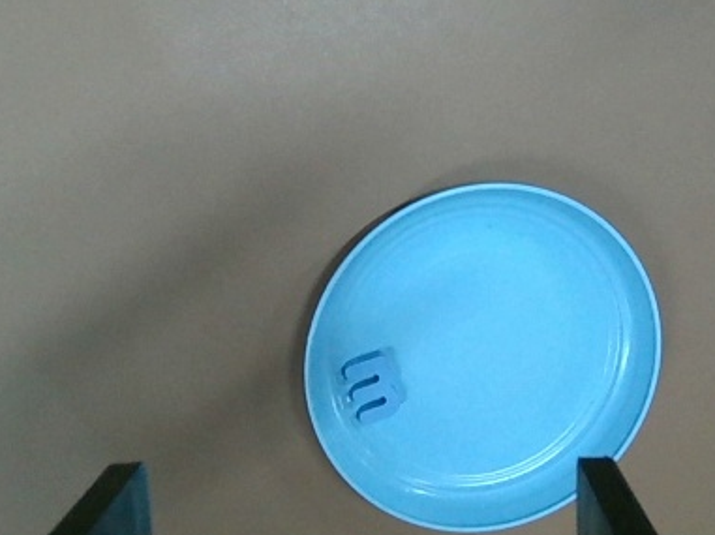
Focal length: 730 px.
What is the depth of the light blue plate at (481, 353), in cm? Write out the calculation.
True span ≈ 19.6 cm
Opposite edges: (306, 357), (659, 357)
Span in the image = 659 - 306 = 353 px
Depth = focal length × true span / span in the image = 730 × 19.6 / 353 = 40.5 cm
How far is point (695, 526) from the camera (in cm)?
46.0
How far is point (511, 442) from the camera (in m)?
0.422
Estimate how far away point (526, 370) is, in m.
0.417
